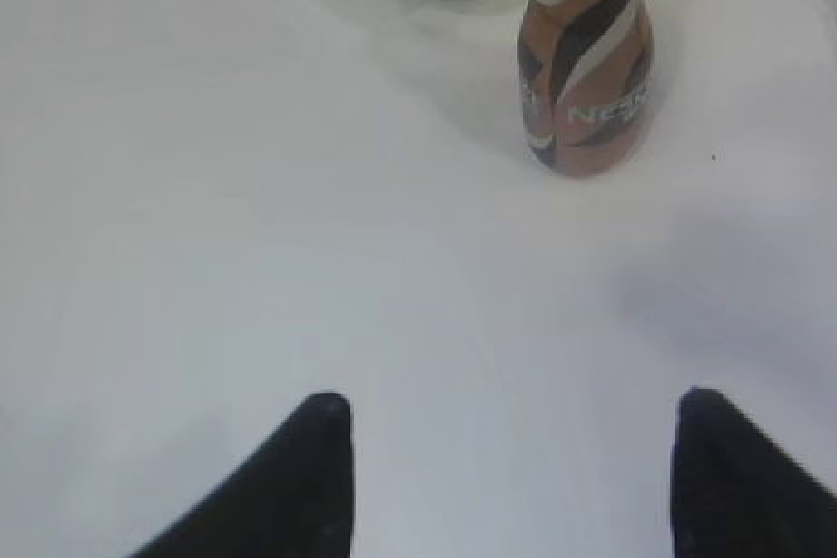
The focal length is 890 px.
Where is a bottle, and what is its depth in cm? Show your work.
Position in the image: (585, 39)
Edges: (527, 9), (645, 9)
Apparent size = 645 - 527 = 118 px
True size ≈ 4.5 cm
Distance = focal length * true size / apparent size = 890 * 4.5 / 118 = 33.9 cm
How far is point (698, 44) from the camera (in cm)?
45.6
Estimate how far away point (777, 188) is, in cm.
42.1
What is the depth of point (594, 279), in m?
0.409
